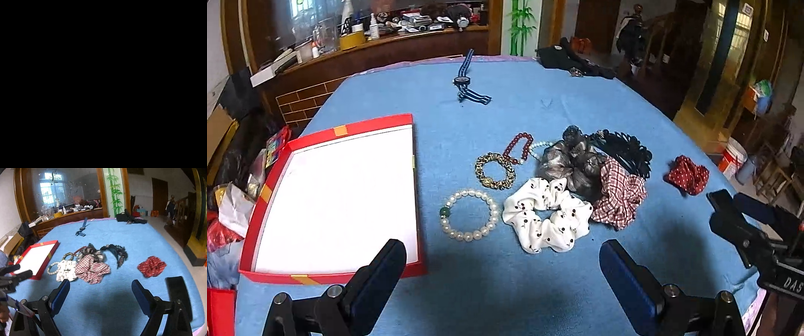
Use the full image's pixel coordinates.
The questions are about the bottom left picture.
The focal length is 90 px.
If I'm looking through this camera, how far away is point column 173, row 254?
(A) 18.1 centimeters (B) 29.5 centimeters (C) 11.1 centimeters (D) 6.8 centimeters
B
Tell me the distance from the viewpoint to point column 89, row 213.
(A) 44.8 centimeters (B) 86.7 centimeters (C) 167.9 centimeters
B
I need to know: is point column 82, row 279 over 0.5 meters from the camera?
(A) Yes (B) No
B
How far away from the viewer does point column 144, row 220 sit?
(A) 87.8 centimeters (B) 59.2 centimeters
B
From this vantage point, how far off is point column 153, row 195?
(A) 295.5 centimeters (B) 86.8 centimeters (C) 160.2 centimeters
A
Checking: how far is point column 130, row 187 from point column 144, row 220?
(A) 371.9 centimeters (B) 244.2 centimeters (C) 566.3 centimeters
A
